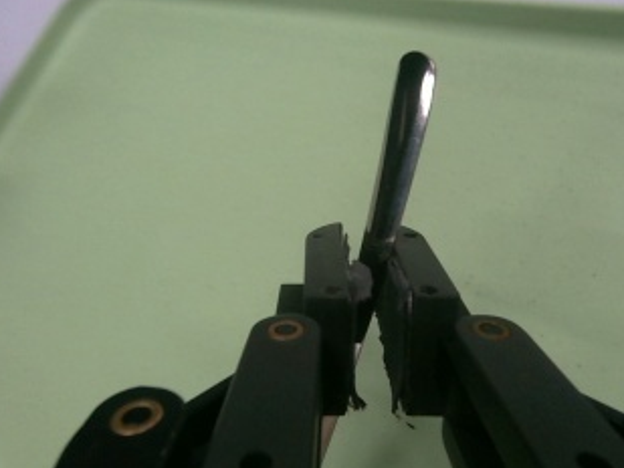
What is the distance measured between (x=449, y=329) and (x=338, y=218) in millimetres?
101

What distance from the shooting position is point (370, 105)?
0.595 feet

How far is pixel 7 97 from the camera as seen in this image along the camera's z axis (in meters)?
0.299

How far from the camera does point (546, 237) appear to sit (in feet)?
0.449

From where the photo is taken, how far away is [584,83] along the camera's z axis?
14.6 centimetres

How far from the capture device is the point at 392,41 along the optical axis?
186 mm

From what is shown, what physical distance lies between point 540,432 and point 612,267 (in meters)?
0.099

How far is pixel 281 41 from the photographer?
21.6cm

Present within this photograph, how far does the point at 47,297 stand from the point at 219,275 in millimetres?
108

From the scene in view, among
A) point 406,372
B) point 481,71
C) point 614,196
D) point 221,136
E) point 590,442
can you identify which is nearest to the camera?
point 590,442

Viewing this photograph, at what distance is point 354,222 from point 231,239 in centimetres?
5.7

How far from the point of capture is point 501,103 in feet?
0.514

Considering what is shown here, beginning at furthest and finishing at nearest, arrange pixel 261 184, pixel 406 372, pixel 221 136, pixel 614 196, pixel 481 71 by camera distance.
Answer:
pixel 221 136, pixel 261 184, pixel 481 71, pixel 614 196, pixel 406 372

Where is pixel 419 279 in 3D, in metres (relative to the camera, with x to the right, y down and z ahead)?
(0.020, 0.008, 0.081)

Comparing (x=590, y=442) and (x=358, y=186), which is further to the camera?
(x=358, y=186)

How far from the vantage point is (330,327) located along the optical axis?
78 mm

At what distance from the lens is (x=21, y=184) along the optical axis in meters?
0.275

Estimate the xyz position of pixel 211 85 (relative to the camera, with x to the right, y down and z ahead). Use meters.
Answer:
(-0.052, -0.077, 0.229)

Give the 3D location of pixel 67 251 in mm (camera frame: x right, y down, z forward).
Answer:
(-130, 9, 236)

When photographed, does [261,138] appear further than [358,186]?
Yes

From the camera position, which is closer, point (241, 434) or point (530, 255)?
point (241, 434)

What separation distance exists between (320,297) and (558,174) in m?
0.106

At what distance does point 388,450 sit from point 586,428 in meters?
0.099
